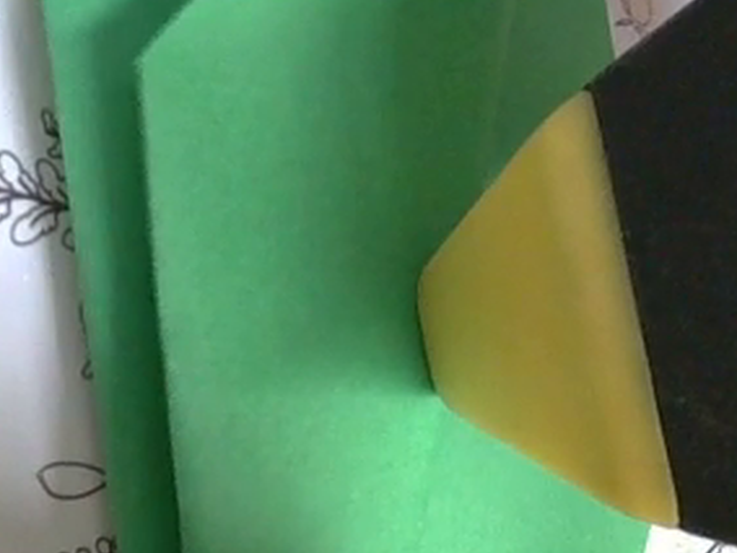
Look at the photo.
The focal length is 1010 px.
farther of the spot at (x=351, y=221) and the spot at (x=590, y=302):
the spot at (x=351, y=221)
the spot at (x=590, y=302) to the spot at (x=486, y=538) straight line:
49 millimeters
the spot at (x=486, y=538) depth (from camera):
121 millimeters
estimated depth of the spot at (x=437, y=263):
108 millimeters
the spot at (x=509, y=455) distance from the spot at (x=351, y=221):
37 millimeters
